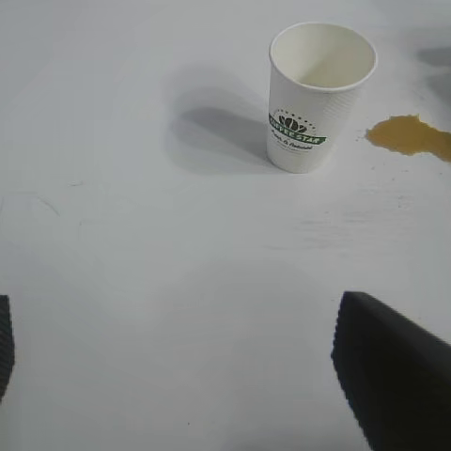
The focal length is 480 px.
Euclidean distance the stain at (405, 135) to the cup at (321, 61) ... 13.1 cm.
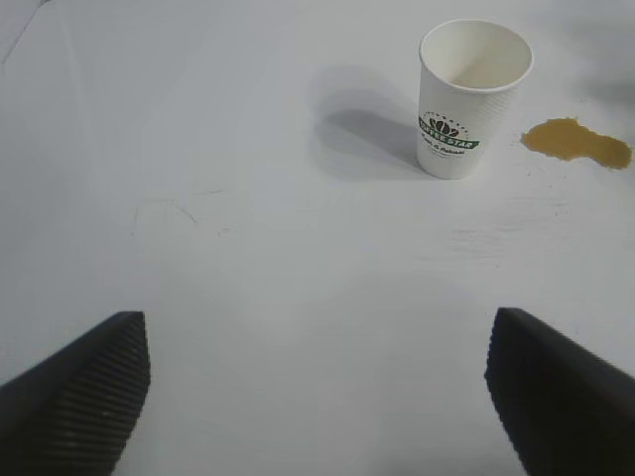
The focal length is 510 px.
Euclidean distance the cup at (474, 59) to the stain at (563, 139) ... 13.3 cm.
